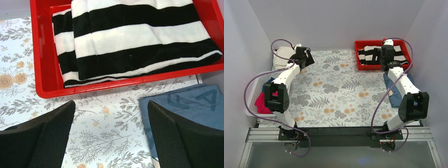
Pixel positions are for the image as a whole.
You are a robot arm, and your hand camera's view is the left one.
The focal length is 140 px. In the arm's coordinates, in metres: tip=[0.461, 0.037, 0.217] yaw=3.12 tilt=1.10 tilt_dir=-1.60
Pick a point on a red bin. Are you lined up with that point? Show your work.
Red bin: at (42, 70)
Spot straight below the gripper: (109, 110)
Offset right in the image ≈ -0.142 m
Offset up in the image ≈ 0.080 m
Image right, in the arm's axes = (cos(yaw), sin(yaw)) = (cos(3.12), sin(3.12)) = (-1.000, 0.022)
Image up, in the arm's axes = (-sin(yaw), cos(yaw)) = (-0.022, -1.000)
Move = offset right × image right + offset up × image up = -0.142 × (-1.000, 0.022) + 0.080 × (-0.022, -1.000) = (0.140, -0.083) m
Goal = tip + move = (0.461, 0.037) + (0.140, -0.083) = (0.601, -0.046) m
Length of the move = √(0.140² + (-0.083)²) = 0.163 m
Lined up (within 0.02 m)? 0.163 ≥ 0.02, so no
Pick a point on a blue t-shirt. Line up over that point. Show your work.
Blue t-shirt: at (189, 108)
Spot straight below the gripper: (109, 110)
Offset right in the image ≈ 0.192 m
Offset up in the image ≈ 0.006 m
Image right, in the arm's axes = (cos(yaw), sin(yaw)) = (cos(3.12), sin(3.12)) = (-1.000, 0.022)
Image up, in the arm's axes = (-sin(yaw), cos(yaw)) = (-0.022, -1.000)
Move = offset right × image right + offset up × image up = 0.192 × (-1.000, 0.022) + 0.006 × (-0.022, -1.000) = (-0.192, -0.002) m
Goal = tip + move = (0.461, 0.037) + (-0.192, -0.002) = (0.269, 0.035) m
Length of the move = √((-0.192)² + (-0.002)²) = 0.192 m
Lined up already (within 0.02 m)? 0.192 ≥ 0.02, so no
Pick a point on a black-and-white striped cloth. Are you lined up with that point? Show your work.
Black-and-white striped cloth: at (140, 38)
Spot straight below the gripper: (109, 110)
Offset right in the image ≈ 0.071 m
Offset up in the image ≈ 0.171 m
Image right, in the arm's axes = (cos(yaw), sin(yaw)) = (cos(3.12), sin(3.12)) = (-1.000, 0.022)
Image up, in the arm's axes = (-sin(yaw), cos(yaw)) = (-0.022, -1.000)
Move = offset right × image right + offset up × image up = 0.071 × (-1.000, 0.022) + 0.171 × (-0.022, -1.000) = (-0.075, -0.169) m
Goal = tip + move = (0.461, 0.037) + (-0.075, -0.169) = (0.386, -0.132) m
Length of the move = √((-0.075)² + (-0.169)²) = 0.185 m
Lined up (within 0.02 m)? 0.185 ≥ 0.02, so no
